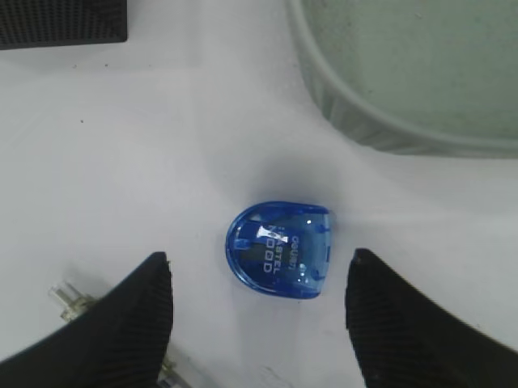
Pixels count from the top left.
- the blue pencil sharpener real width: 4 cm
- the blue pencil sharpener observed depth: 15 cm
